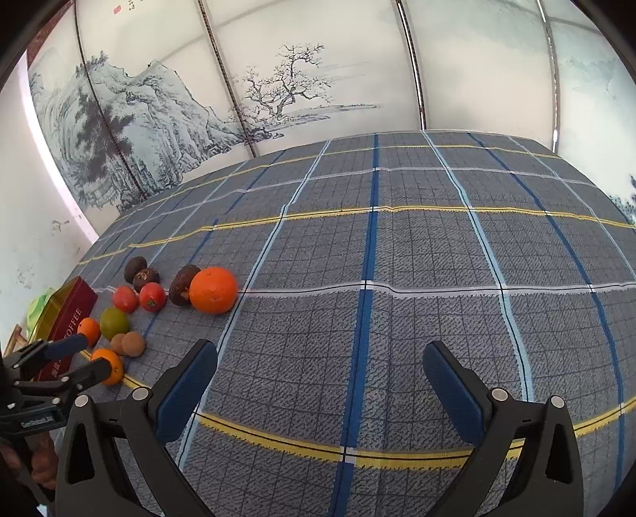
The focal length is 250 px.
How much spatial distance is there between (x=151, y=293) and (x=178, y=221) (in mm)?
222

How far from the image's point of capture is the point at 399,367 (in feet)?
0.417

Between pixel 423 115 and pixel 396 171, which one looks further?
pixel 423 115

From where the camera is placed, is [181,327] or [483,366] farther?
[181,327]

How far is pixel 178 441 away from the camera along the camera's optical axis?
115 mm

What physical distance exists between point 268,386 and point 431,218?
0.200m

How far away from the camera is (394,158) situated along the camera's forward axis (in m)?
0.339

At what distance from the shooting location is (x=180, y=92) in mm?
500

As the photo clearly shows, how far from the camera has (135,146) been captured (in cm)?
60.0

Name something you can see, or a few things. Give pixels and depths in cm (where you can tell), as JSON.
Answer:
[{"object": "painted landscape screen", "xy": [278, 91], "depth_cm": 52.0}, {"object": "green packet", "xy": [38, 306]}]

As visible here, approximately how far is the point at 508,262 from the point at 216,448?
0.818ft

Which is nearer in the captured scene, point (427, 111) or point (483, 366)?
point (483, 366)

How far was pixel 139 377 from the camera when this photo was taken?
0.159 meters

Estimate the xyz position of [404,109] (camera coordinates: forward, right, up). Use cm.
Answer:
(50.6, 22.3, 41.2)

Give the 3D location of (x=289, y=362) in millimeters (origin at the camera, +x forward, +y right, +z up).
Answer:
(149, -19, -60)

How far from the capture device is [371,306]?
16.3cm

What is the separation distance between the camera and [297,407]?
0.409ft

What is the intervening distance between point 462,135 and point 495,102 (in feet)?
0.840
